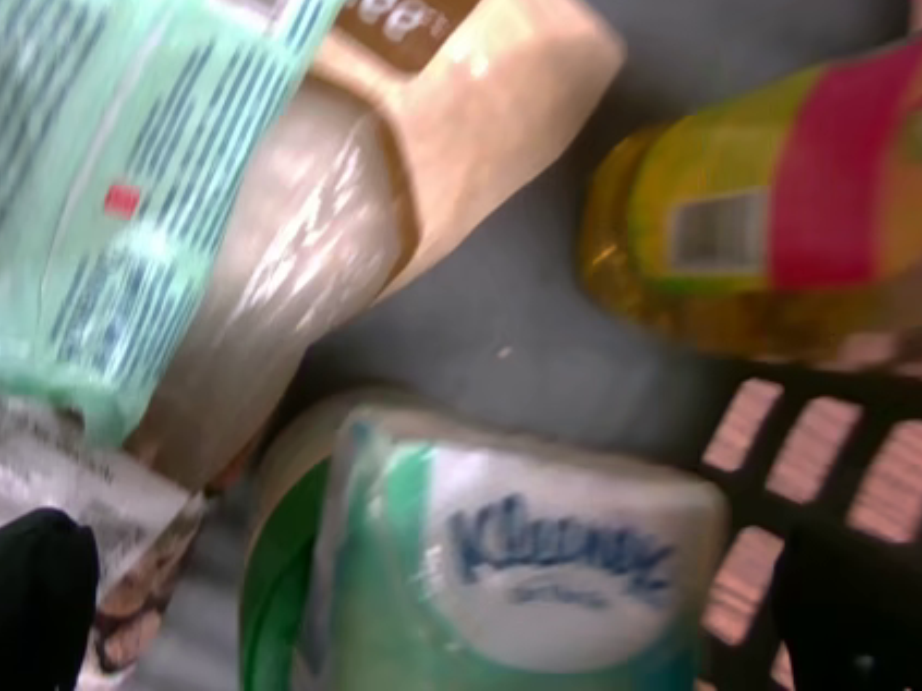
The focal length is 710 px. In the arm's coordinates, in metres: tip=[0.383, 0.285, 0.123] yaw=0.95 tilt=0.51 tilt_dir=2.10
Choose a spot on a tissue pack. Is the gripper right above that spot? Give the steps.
Tissue pack: at (508, 548)
Spot straight below the gripper: (413, 550)
Gap right in the image: about 0.007 m
Gap up in the image: about 0.005 m
Image right, in the arm's axes = (cos(yaw), sin(yaw)) = (cos(0.95), sin(0.95)) = (0.582, 0.813)
Image up, in the arm's axes = (-sin(yaw), cos(yaw)) = (-0.813, 0.582)
Move = gap right * image right + gap up * image up = 0.007 * (0.582, 0.813) + 0.005 * (-0.813, 0.582) = (0.000, 0.009) m
New position = tip + move = (0.383, 0.285) + (0.000, 0.009) = (0.383, 0.294) m
Length of the move = sqrt(0.000^2 + 0.009^2) = 0.009 m
Lined up (within 0.02 m)? 0.009 < 0.02, so yes
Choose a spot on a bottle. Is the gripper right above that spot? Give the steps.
Bottle: at (855, 166)
Spot straight below the gripper: (413, 550)
Gap right in the image: about 0.073 m
Gap up in the image: about 0.056 m
Image right, in the arm's axes = (cos(yaw), sin(yaw)) = (cos(0.95), sin(0.95)) = (0.582, 0.813)
Image up, in the arm's axes = (-sin(yaw), cos(yaw)) = (-0.813, 0.582)
Move = gap right * image right + gap up * image up = 0.073 * (0.582, 0.813) + 0.056 * (-0.813, 0.582) = (-0.003, 0.092) m
New position = tip + move = (0.383, 0.285) + (-0.003, 0.092) = (0.380, 0.377) m
Length of the move = sqrt((-0.003)^2 + 0.092^2) = 0.092 m
Lined up (within 0.02 m)? 0.092 >= 0.02, so no
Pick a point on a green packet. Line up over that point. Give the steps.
Green packet: at (27, 147)
Spot straight below the gripper: (413, 550)
Gap right in the image: about -0.060 m
Gap up in the image: about 0.059 m
Image right, in the arm's axes = (cos(yaw), sin(yaw)) = (cos(0.95), sin(0.95)) = (0.582, 0.813)
Image up, in the arm's axes = (-sin(yaw), cos(yaw)) = (-0.813, 0.582)
Move = gap right * image right + gap up * image up = -0.060 * (0.582, 0.813) + 0.059 * (-0.813, 0.582) = (-0.083, -0.014) m
New position = tip + move = (0.383, 0.285) + (-0.083, -0.014) = (0.300, 0.271) m
Length of the move = sqrt((-0.083)^2 + (-0.014)^2) = 0.084 m
Lined up before the move (within 0.02 m)? 0.084 >= 0.02, so no
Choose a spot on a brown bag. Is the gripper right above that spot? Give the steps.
Brown bag: at (471, 68)
Spot straight below the gripper: (413, 550)
Gap right in the image: about 0.031 m
Gap up in the image: about 0.092 m
Image right, in the arm's axes = (cos(yaw), sin(yaw)) = (cos(0.95), sin(0.95)) = (0.582, 0.813)
Image up, in the arm's axes = (-sin(yaw), cos(yaw)) = (-0.813, 0.582)
Move = gap right * image right + gap up * image up = 0.031 * (0.582, 0.813) + 0.092 * (-0.813, 0.582) = (-0.057, 0.079) m
New position = tip + move = (0.383, 0.285) + (-0.057, 0.079) = (0.326, 0.364) m
Length of the move = sqrt((-0.057)^2 + 0.079^2) = 0.097 m
Lined up (within 0.02 m)? 0.097 >= 0.02, so no
